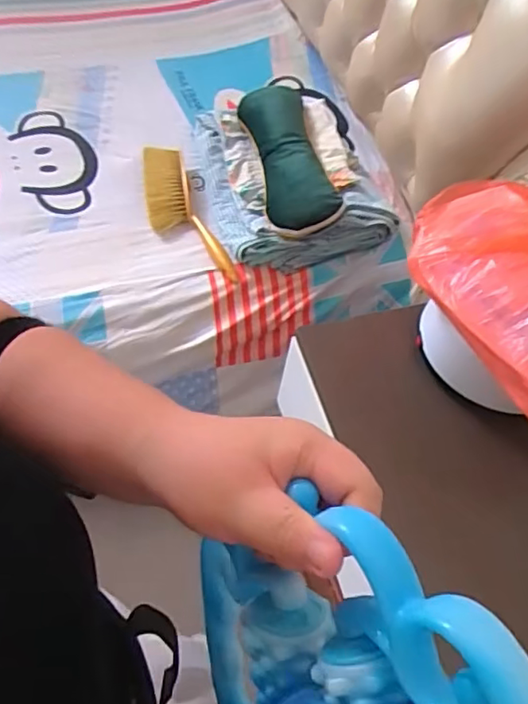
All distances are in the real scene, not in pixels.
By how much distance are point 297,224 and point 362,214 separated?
5.76 inches

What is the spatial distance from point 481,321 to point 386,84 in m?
0.857

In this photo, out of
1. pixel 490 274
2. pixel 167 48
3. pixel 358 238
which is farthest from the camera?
pixel 167 48

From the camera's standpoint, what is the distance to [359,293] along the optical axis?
1.102 metres

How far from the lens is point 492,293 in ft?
2.006

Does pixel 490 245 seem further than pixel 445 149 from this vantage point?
No

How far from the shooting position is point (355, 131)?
137.2cm

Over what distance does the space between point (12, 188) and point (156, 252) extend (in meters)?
0.357

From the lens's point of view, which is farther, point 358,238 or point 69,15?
point 69,15

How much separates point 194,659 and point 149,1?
1.841 meters

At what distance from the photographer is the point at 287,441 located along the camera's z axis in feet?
0.845

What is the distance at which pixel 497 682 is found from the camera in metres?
0.176

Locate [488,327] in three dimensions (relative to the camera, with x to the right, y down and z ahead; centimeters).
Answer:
(23.1, -2.5, 60.2)

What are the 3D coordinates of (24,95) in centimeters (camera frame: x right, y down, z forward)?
(-56.2, -60.0, 133.7)

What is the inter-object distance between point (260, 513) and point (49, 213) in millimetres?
1073

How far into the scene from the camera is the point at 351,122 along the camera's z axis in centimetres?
138.4

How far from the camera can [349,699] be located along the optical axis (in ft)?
0.707

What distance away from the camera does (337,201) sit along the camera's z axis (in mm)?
1070

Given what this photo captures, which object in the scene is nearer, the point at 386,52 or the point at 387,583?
the point at 387,583

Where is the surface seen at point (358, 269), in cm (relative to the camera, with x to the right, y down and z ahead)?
(18.3, -16.1, 113.3)

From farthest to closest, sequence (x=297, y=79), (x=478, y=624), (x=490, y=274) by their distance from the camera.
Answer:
(x=297, y=79) > (x=490, y=274) > (x=478, y=624)

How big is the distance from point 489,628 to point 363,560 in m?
0.049

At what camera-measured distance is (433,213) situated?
69.8cm
